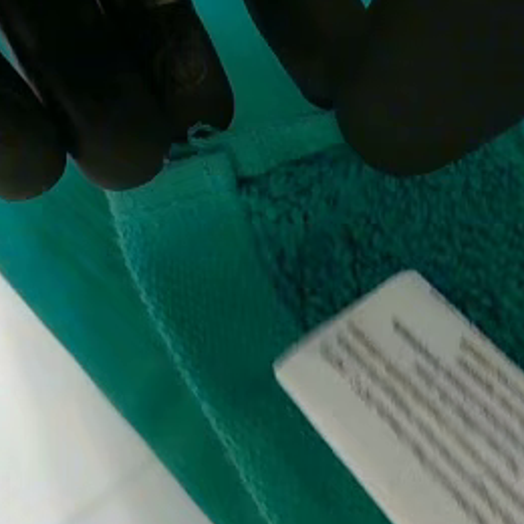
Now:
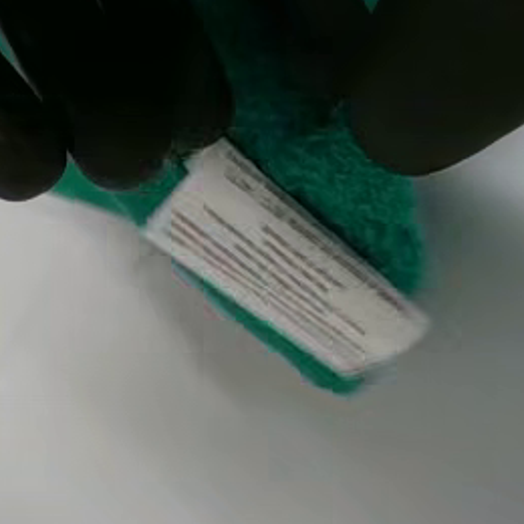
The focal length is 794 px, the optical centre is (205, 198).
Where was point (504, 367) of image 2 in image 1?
out of view
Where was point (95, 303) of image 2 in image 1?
out of view
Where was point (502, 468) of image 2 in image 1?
out of view
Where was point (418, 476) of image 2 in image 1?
out of view
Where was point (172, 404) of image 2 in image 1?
out of view
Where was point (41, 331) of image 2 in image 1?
out of view
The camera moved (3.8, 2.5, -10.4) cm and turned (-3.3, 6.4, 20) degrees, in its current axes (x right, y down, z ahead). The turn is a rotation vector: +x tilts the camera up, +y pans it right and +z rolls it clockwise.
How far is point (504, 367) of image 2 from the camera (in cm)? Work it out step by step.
In image 1: out of view, so can't triangulate
Depth ≈ 16.9 cm
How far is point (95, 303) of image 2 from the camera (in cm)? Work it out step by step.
In image 1: out of view, so can't triangulate
Depth ≈ 24.7 cm
